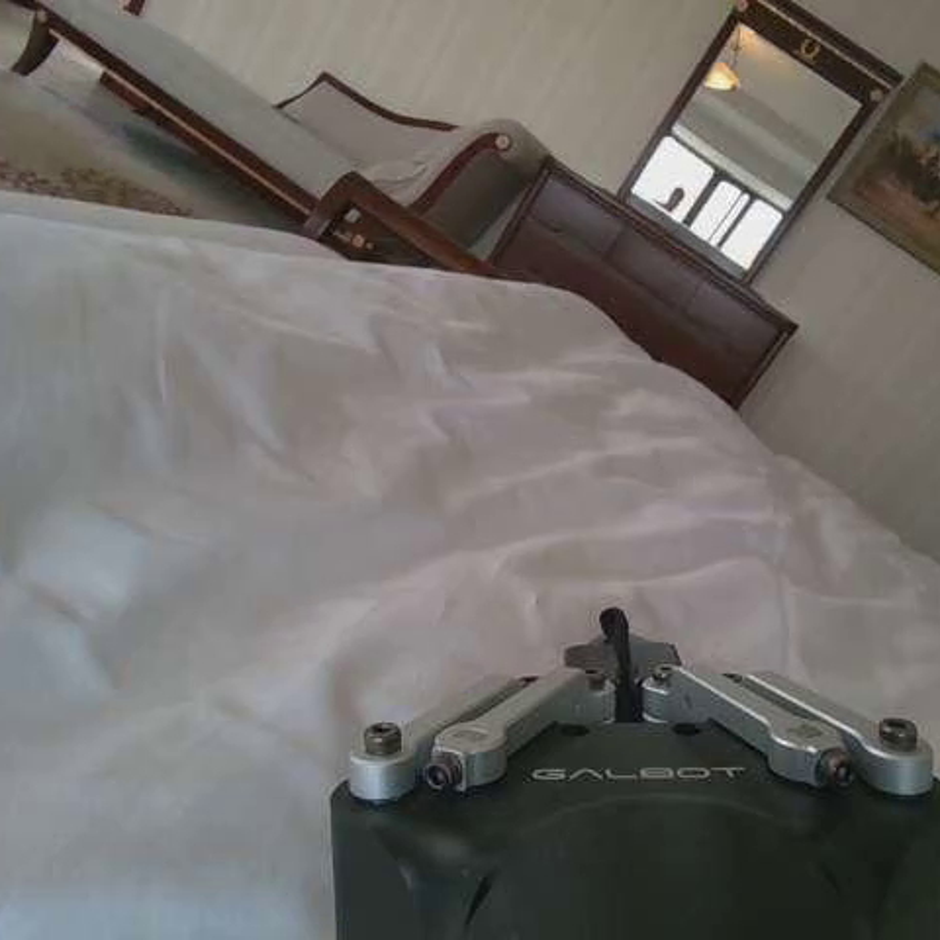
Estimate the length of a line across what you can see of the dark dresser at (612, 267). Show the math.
Real size ≈ 112.8 cm
Edges: (517, 208), (766, 363)
Size in the image = √((766 - 517)² + (363 - 208)²) = 293 px
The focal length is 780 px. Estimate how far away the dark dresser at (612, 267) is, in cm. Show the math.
Distance = focal length · real size / size in the image = 780 · 112.8 / 293 = 300.3 cm
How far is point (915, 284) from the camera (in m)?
3.227
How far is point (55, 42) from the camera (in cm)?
293.6
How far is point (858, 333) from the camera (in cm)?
330.6
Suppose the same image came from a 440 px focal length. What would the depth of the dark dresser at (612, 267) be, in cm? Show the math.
Distance = focal length · real size / size in the image = 440 · 112.8 / 293 = 169.4 cm
